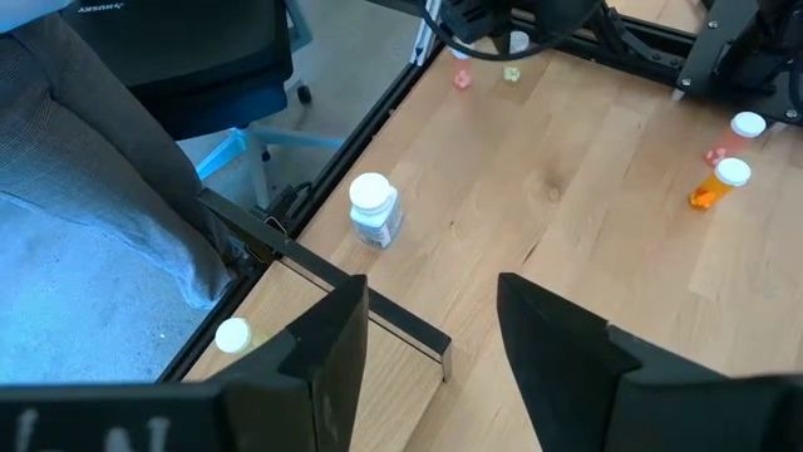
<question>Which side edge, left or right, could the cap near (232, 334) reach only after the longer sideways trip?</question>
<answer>Right.</answer>
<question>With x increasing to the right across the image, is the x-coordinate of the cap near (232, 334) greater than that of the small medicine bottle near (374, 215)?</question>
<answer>No.</answer>
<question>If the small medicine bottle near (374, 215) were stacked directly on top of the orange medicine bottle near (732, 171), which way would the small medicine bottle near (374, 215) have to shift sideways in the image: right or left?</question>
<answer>Right.</answer>
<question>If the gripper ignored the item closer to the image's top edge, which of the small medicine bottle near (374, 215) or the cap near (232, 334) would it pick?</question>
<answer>The cap.</answer>
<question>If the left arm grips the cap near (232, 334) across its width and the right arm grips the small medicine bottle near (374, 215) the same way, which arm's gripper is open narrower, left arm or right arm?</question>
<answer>Left arm.</answer>
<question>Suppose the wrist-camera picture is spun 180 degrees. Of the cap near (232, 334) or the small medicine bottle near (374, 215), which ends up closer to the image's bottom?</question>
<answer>The small medicine bottle.</answer>
